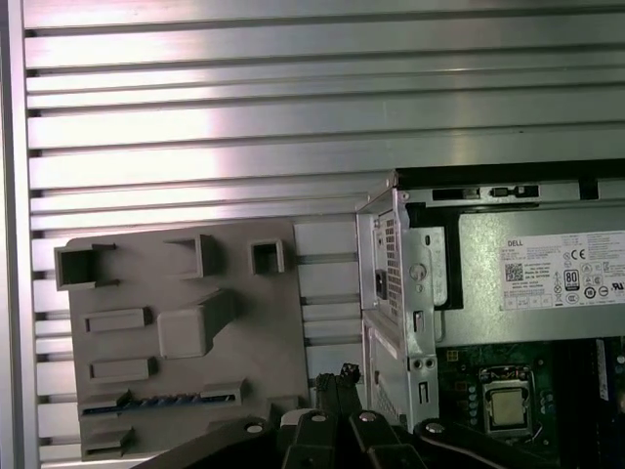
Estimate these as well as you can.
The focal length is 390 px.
Q1. For this image, determine the depth of the case wall at pixel (388, 332). No need to be exact.
A1. Depth: 0.27 m.

Q2. what is distance of the grey fixture plate at pixel (187, 371) to the camera
No need to be exact.
A2. The depth is 0.36 m.

Q3. How far would I have to move to get from pixel (188, 423) to the case wall at pixel (388, 332) in a straight line? No need to be exact.
A3. 0.22 m

Q4. Between pixel (417, 47) and the grey fixture plate at pixel (187, 371), what's the distance? No need to be exact.
A4. I get 0.39 m.

Q5. distance pixel (193, 67) and pixel (176, 430)
No need to be exact.
A5. approx 0.35 m

Q6. camera to pixel (331, 248) distance pls
No need to be exact.
A6. 0.38 m or so.

Q7. Quick sanity check: pixel (188, 423) more than 0.23 m out from the camera? Reply YES or NO.
A7. YES

Q8. Could you estimate how much farther pixel (417, 47) is from the camera than pixel (485, 286)? No need to be exact.
A8. Pixel (417, 47) sits 0.16 m further back.

